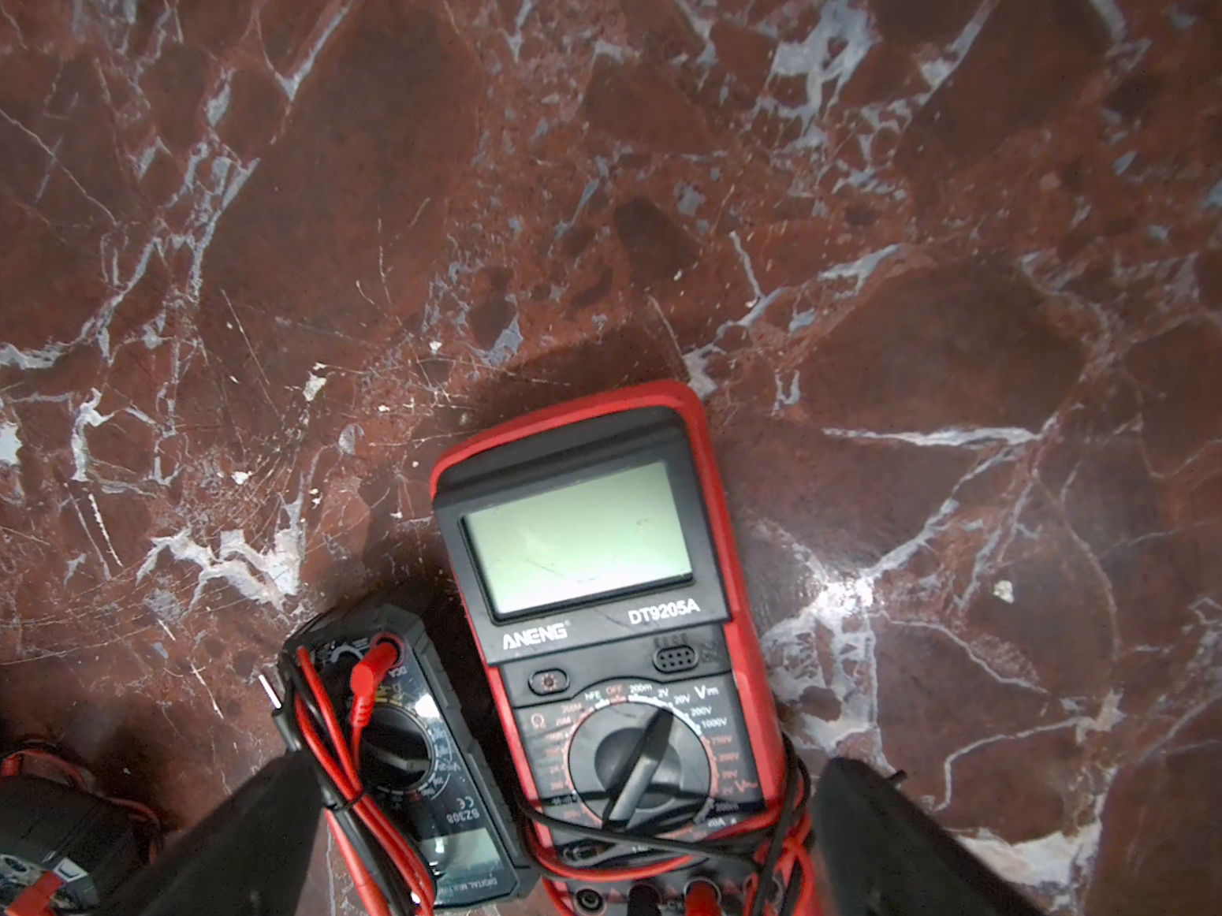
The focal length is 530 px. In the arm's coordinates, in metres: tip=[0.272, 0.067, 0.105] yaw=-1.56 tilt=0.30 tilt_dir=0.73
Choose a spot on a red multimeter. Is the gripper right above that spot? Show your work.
Red multimeter: at (576, 500)
Where the gripper would land: (609, 602)
Error right in the picture ~ -0.010 m
Error up in the picture ~ 0.029 m
Picture right, in the arm's axes = (cos(yaw), sin(yaw)) = (cos(-1.56), sin(-1.56)) = (0.011, -1.000)
Picture up, in the arm's axes = (-sin(yaw), cos(yaw)) = (1.000, 0.011)
Move = error right * picture right + error up * picture up = -0.010 * (0.011, -1.000) + 0.029 * (1.000, 0.011) = (0.029, 0.010) m
Goal = tip + move = (0.272, 0.067) + (0.029, 0.010) = (0.301, 0.077) m
Length of the move = sqrt(0.029**2 + 0.010**2) = 0.031 m
Lined up (within 0.02 m)? 0.031 >= 0.02, so no
